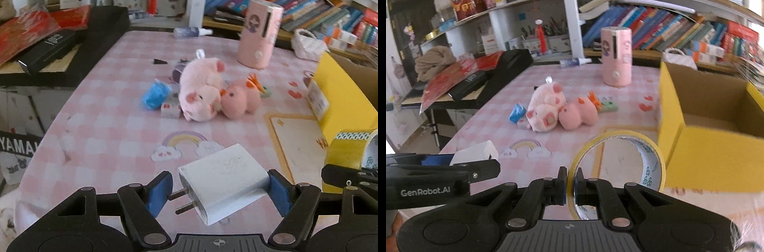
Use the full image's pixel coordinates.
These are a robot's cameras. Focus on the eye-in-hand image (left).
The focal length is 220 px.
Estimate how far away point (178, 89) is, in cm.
40.3
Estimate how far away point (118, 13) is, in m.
0.560
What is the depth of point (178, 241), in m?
0.059
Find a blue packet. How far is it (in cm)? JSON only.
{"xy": [155, 96], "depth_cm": 33.8}
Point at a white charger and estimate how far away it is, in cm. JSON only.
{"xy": [224, 183], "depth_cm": 12.7}
